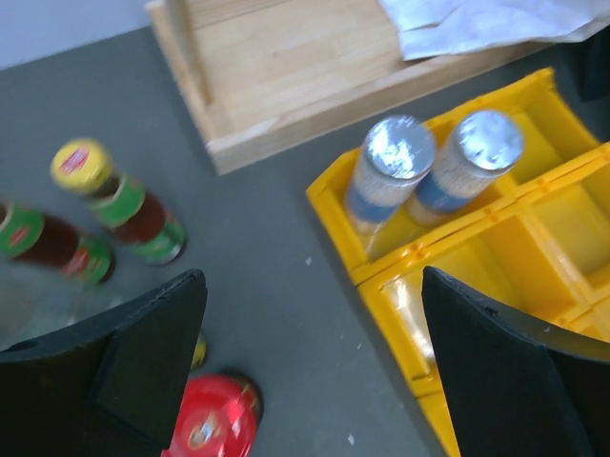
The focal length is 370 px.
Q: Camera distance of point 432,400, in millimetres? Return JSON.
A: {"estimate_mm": 344}
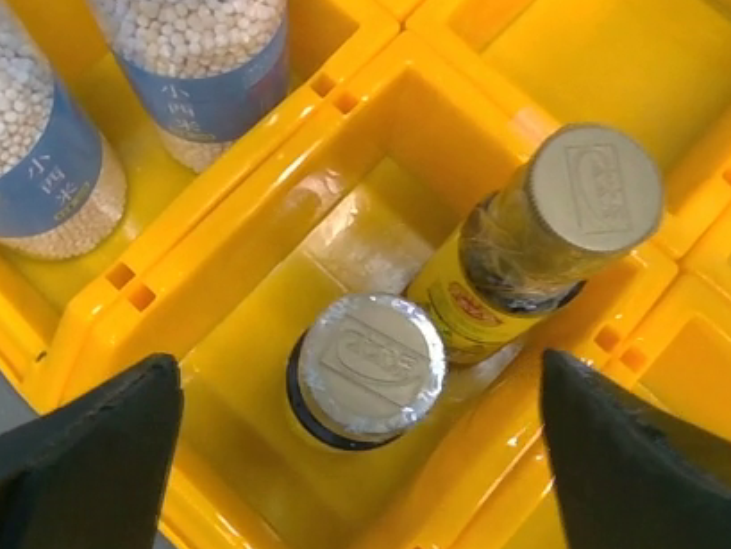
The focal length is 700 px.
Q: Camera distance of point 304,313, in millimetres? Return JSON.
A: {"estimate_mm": 286}
